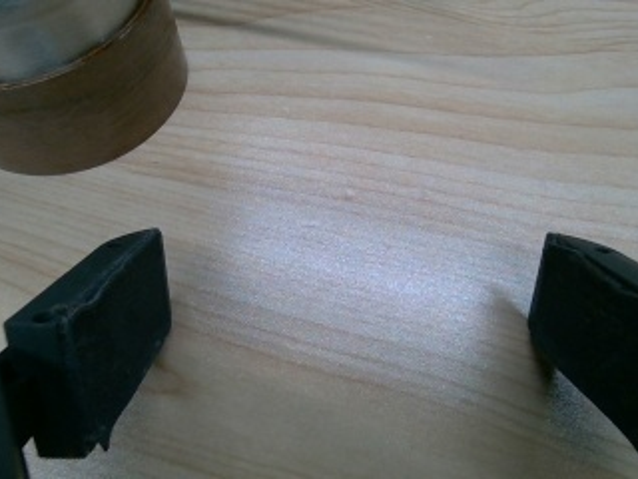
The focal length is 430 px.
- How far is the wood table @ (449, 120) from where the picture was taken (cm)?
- 12.8 cm or so.
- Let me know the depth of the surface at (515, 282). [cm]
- Maybe 10.6 cm.
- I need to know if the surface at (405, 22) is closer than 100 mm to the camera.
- no
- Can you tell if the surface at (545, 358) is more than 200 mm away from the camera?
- no
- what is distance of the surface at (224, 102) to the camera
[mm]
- I'd say 130 mm.
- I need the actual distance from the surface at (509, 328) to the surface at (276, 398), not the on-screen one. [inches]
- Looks like 2.2 in.
